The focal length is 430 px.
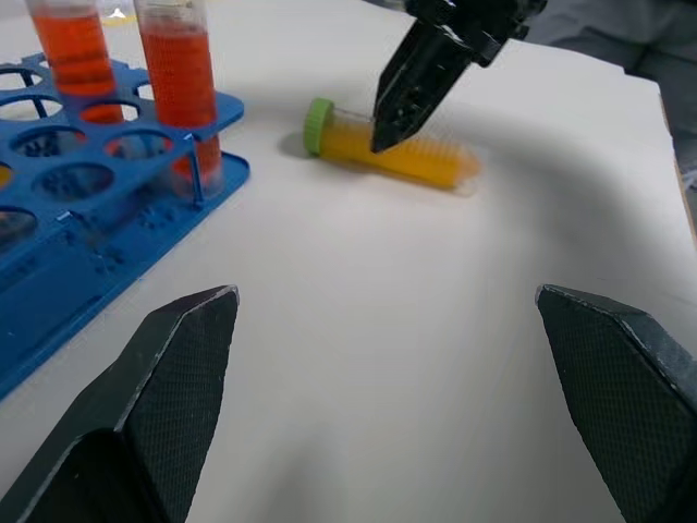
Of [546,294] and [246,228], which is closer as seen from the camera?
[546,294]

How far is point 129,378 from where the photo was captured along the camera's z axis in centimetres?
6.0

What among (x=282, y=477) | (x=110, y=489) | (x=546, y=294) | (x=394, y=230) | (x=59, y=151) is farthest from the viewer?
(x=394, y=230)

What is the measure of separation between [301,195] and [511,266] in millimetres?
122

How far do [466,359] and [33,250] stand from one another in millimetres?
162

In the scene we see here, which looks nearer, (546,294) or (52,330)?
(546,294)

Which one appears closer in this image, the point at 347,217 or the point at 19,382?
the point at 19,382

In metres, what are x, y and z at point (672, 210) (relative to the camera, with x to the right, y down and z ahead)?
(0.222, -0.036, 0.291)

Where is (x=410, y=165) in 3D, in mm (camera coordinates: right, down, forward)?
(38, -61, 266)

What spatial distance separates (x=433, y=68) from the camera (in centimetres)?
21.0

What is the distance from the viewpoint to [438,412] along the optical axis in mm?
159

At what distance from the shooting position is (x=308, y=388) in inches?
6.32

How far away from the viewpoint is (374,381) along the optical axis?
16.6 centimetres

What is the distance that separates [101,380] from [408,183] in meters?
0.232

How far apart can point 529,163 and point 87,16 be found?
28.1 cm

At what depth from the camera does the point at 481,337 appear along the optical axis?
0.616ft

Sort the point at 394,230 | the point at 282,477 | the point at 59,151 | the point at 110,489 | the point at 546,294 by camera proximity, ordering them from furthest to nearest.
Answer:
the point at 394,230 > the point at 59,151 > the point at 282,477 > the point at 546,294 > the point at 110,489

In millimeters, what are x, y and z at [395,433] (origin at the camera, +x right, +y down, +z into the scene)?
(17, 60, 152)

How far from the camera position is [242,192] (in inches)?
9.73

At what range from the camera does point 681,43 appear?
81.8cm

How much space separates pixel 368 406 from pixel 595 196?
0.231 metres

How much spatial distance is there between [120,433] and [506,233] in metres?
0.230

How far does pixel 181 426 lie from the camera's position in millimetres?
68
